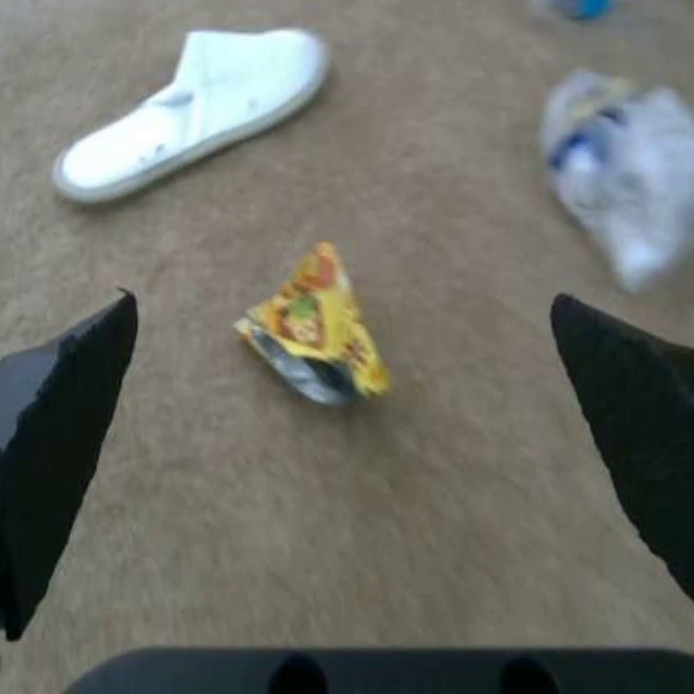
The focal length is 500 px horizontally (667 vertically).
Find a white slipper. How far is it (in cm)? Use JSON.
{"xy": [239, 83], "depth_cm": 44.1}
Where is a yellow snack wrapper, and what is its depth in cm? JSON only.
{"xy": [306, 330], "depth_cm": 29.5}
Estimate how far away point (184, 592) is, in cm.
25.2
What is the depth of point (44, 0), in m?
0.61
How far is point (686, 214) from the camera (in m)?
0.30
